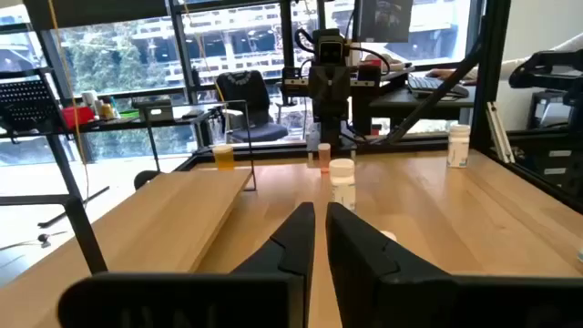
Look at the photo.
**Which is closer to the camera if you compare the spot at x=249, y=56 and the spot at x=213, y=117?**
spot at x=213, y=117

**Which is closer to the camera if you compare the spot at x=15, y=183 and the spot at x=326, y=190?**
spot at x=326, y=190

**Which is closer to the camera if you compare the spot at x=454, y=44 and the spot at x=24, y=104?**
spot at x=24, y=104

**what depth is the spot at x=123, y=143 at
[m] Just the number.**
3.46

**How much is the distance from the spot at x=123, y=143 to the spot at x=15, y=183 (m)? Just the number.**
1.17

